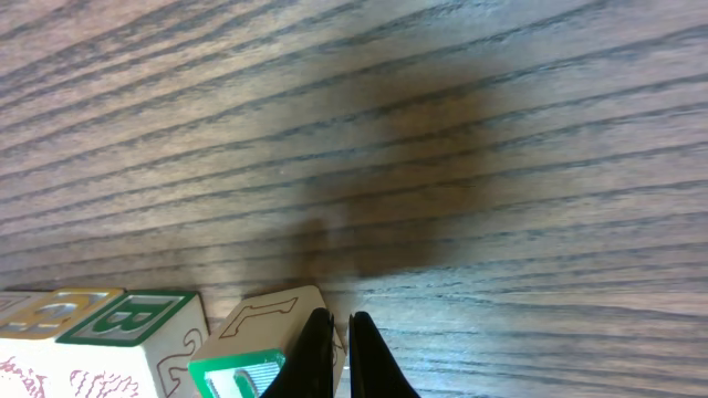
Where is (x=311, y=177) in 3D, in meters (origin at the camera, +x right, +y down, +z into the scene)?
(-0.011, -0.006, 0.106)

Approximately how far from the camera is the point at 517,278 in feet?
0.34

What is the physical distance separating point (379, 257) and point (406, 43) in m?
0.06

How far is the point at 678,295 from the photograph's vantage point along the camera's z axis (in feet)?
0.31

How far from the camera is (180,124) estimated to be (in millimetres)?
109

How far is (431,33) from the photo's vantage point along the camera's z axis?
89 mm

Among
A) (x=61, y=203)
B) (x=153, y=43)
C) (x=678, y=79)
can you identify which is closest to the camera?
(x=678, y=79)

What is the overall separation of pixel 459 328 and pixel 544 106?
0.224 ft

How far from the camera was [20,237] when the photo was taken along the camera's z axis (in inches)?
5.30

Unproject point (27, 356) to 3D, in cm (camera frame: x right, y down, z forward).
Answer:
(-9.7, 4.8, 10.7)

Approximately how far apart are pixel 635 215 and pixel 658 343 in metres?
0.04

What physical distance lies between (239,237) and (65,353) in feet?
0.19

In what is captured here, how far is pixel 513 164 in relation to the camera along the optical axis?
94mm

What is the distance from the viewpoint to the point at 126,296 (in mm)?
126

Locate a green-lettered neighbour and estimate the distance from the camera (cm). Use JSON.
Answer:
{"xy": [123, 324], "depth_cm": 11.0}

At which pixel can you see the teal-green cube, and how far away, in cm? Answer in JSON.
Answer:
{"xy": [260, 333], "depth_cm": 9.3}

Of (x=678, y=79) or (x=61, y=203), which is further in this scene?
(x=61, y=203)

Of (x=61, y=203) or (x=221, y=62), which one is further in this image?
(x=61, y=203)

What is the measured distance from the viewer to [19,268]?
139 mm
